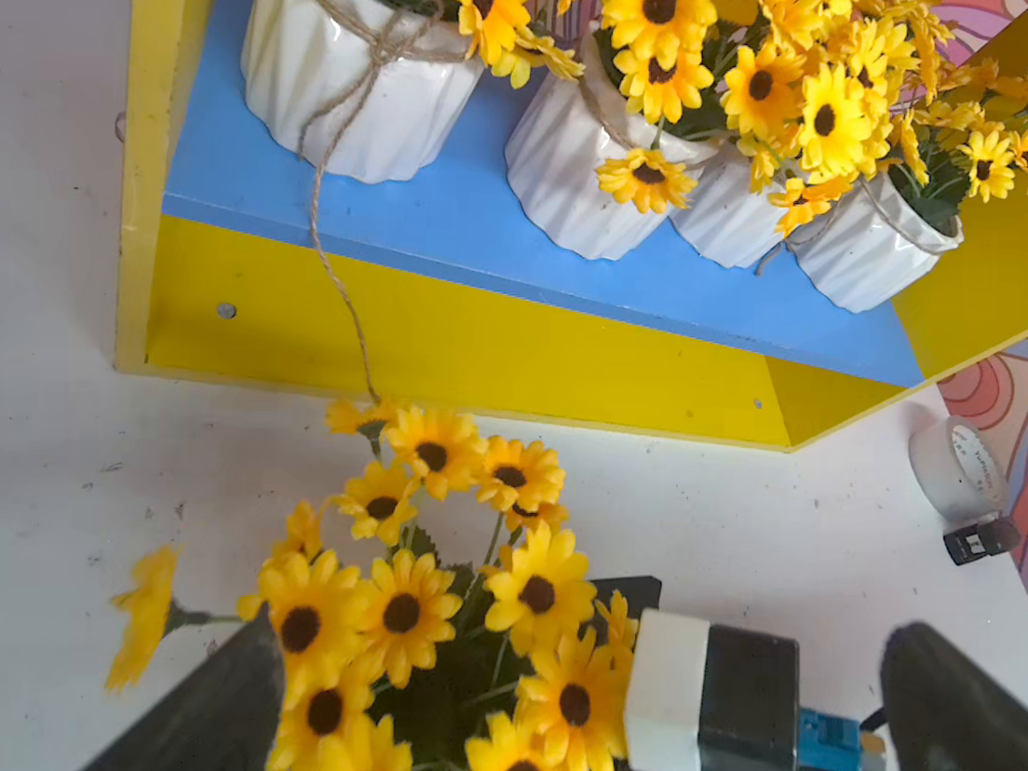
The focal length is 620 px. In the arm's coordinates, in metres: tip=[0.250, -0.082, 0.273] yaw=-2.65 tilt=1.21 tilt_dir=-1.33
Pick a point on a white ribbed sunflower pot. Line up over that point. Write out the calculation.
White ribbed sunflower pot: pixel (305, 58)
Going straight down, the gripper lands at: (341, 737)
Error right in the image ≈ -0.071 m
Error up in the image ≈ 0.185 m
Image right, in the arm's axes = (cos(yaw), sin(yaw)) = (cos(-2.65), sin(-2.65)) = (-0.882, -0.472)
Image up, in the arm's axes = (-sin(yaw), cos(yaw)) = (0.472, -0.882)
Move = error right · image right + error up · image up = -0.071 · (-0.882, -0.472) + 0.185 · (0.472, -0.882) = (0.150, -0.130) m
Target = tip + move = (0.250, -0.082) + (0.150, -0.130) = (0.400, -0.212) m
Length of the move = √(0.150² + (-0.130)²) = 0.198 m
Lined up before the move (within 0.02 m)? 0.198 ≥ 0.02, so no
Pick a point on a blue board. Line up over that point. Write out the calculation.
Blue board: pixel (448, 228)
Going straight down, the gripper lands at: (341, 737)
Error right in the image ≈ 0.004 m
Error up in the image ≈ 0.183 m
Image right, in the arm's axes = (cos(yaw), sin(yaw)) = (cos(-2.65), sin(-2.65)) = (-0.882, -0.472)
Image up, in the arm's axes = (-sin(yaw), cos(yaw)) = (0.472, -0.882)
Move = error right · image right + error up · image up = 0.004 · (-0.882, -0.472) + 0.183 · (0.472, -0.882) = (0.083, -0.163) m
Target = tip + move = (0.250, -0.082) + (0.083, -0.163) = (0.333, -0.245) m
Length of the move = √(0.083² + (-0.163)²) = 0.183 m
Lined up before the move (within 0.02 m)? 0.183 ≥ 0.02, so no
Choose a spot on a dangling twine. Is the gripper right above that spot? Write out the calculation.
Dangling twine: pixel (392, 46)
Going straight down, the gripper lands at: (341, 737)
Error right in the image ≈ -0.047 m, after correcting for the viewing angle (in raw pixels, the point is right of the landing spot)
Error up in the image ≈ 0.184 m
Image right, in the arm's axes = (cos(yaw), sin(yaw)) = (cos(-2.65), sin(-2.65)) = (-0.882, -0.472)
Image up, in the arm's axes = (-sin(yaw), cos(yaw)) = (0.472, -0.882)
Move = error right · image right + error up · image up = -0.047 · (-0.882, -0.472) + 0.184 · (0.472, -0.882) = (0.128, -0.140) m
Target = tip + move = (0.250, -0.082) + (0.128, -0.140) = (0.378, -0.222) m
Length of the move = √(0.128² + (-0.140)²) = 0.190 m
Lined up (within 0.02 m)? 0.190 ≥ 0.02, so no
